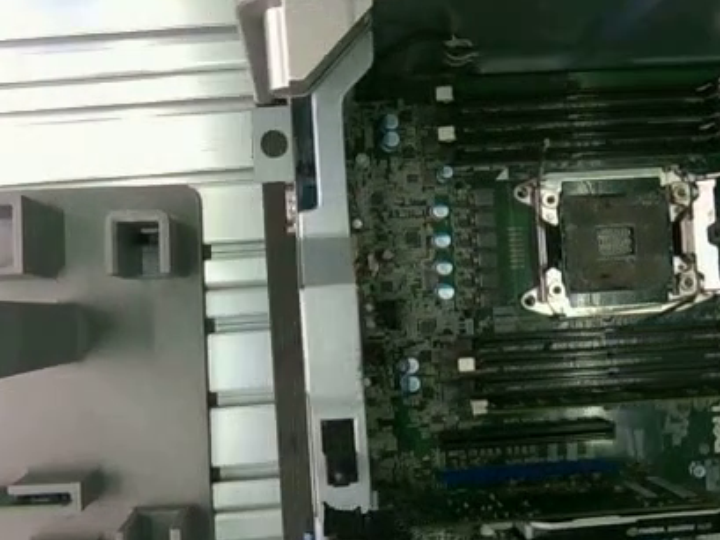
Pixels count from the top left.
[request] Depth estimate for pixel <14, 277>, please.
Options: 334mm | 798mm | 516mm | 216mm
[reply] 334mm
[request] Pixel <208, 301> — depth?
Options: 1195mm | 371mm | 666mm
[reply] 371mm
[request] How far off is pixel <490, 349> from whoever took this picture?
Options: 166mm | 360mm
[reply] 360mm
